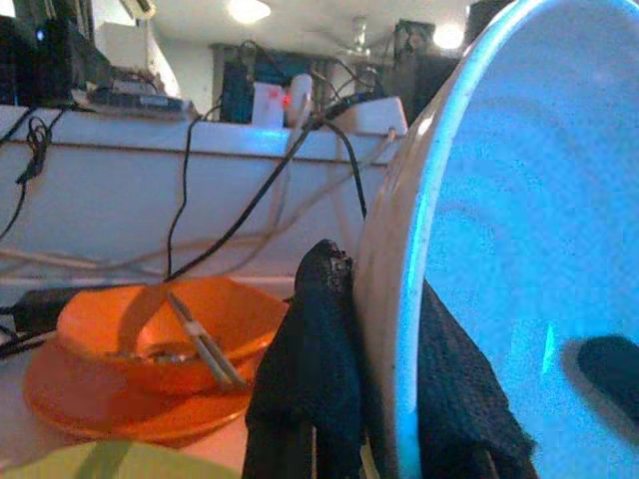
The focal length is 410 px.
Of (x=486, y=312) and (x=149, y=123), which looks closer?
(x=486, y=312)

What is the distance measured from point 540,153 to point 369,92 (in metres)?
0.41

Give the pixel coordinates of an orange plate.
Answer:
[101,404]

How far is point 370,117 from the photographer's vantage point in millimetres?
496

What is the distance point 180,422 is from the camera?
0.28 m

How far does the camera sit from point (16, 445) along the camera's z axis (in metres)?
0.26

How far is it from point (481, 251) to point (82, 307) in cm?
33.5

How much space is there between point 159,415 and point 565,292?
27.3 cm

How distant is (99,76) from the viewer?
0.55 m

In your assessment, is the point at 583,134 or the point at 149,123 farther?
the point at 149,123

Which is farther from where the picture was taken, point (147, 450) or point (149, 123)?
point (149, 123)

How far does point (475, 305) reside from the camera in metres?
0.14

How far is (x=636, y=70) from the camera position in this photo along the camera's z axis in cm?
11.6

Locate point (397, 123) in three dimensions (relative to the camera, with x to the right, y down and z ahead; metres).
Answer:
(0.095, -0.146, 0.500)

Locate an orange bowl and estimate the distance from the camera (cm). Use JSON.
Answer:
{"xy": [161, 334], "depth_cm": 38.6}

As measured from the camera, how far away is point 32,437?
26.9 cm

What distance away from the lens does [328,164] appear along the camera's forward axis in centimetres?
52.7

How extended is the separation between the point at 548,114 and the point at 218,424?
0.28 m

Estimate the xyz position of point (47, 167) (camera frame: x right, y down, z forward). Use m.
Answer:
(-0.313, -0.085, 0.458)
